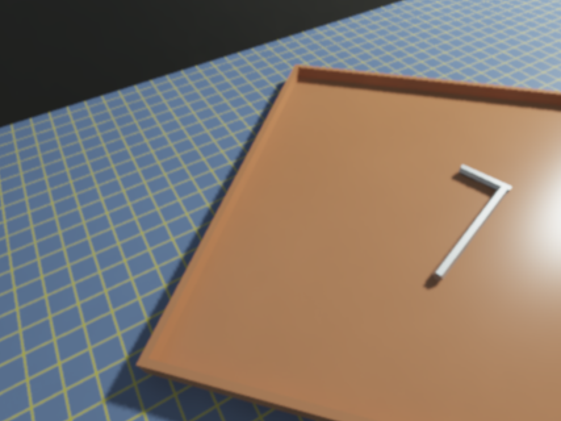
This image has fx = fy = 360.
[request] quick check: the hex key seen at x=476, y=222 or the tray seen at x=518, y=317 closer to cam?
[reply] The closer one is the tray.
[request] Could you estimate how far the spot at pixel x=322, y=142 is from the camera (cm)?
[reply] Close to 26.9 cm.
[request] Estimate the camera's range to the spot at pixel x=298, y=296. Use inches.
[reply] It's about 7.4 in away.
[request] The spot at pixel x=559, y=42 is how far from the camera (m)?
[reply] About 0.346 m from the camera.
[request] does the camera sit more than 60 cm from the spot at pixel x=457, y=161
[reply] nope
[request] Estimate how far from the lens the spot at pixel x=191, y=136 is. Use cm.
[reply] Roughly 29.1 cm from the viewpoint.
